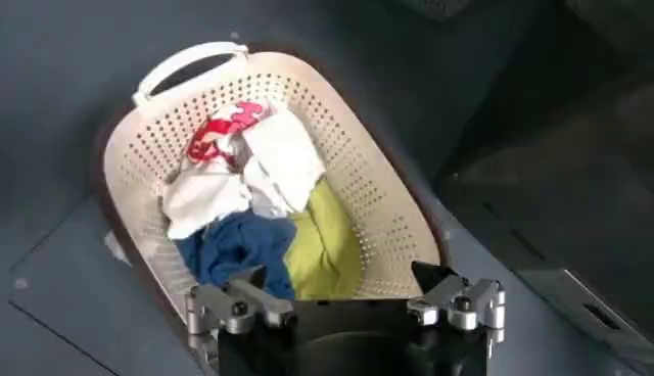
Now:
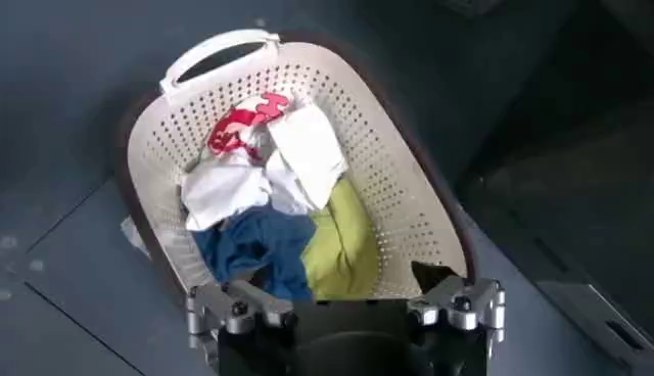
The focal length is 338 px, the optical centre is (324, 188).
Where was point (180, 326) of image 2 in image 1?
[166, 336]
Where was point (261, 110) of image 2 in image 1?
[236, 119]
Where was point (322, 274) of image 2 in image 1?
[305, 275]
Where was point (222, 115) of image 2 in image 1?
[198, 126]
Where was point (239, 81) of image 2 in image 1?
[212, 91]
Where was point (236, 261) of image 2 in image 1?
[219, 266]
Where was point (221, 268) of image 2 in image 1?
[204, 273]
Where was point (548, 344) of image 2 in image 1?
[532, 331]
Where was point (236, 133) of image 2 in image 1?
[214, 142]
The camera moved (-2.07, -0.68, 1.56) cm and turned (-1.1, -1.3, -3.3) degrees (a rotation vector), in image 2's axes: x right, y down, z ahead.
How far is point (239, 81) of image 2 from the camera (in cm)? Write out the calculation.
Match in image 1: (212, 91)
Lens distortion: small
Corrected for the turn = (212, 91) rotated by (1.1, 1.3, 3.3) degrees = (226, 79)
Parallax in x = 226 - 239 = -13 px
Pixels from centre = 226 - 324 = -98 px
Depth = (focal length · move right - pixels from centre · move ahead) / parallax = (338 · (-2.07) - (-98) · 1.56) / (-13) = (-699.66 - (-152.88)) / (-13) = -546.78 / (-13) = 42.1 cm
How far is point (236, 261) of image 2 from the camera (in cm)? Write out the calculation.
Match in image 1: (219, 266)
Lens distortion: small
Corrected for the turn = (219, 266) rotated by (1.1, 1.3, 3.3) degrees = (224, 253)
Parallax in x = 224 - 236 = -12 px
Pixels from centre = 224 - 324 = -100 px
Depth = (focal length · move right - pixels from centre · move ahead) / parallax = (338 · (-2.07) - (-100) · 1.56) / (-12) = (-699.66 - (-156)) / (-12) = -543.66 / (-12) = 45.3 cm
